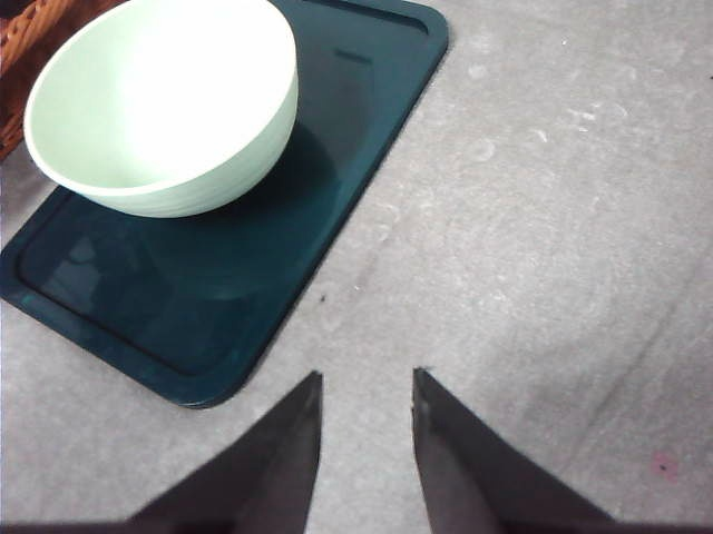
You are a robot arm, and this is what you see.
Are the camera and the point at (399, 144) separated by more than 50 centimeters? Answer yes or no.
no
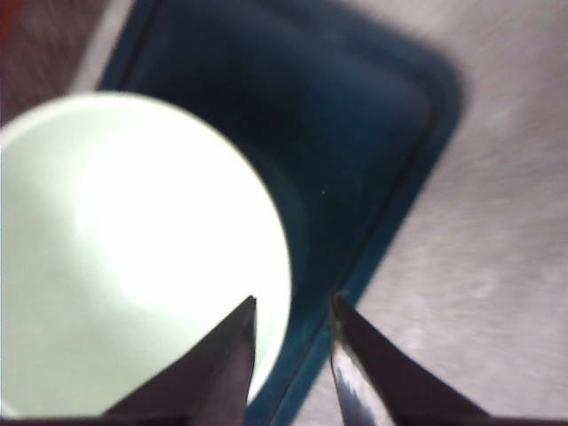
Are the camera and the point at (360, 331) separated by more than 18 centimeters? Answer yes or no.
no
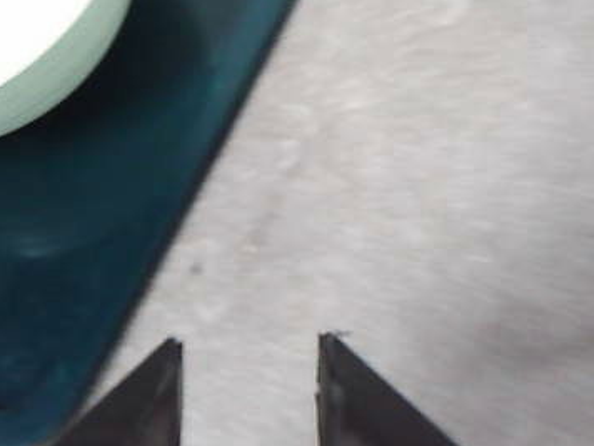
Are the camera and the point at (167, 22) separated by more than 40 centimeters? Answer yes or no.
no
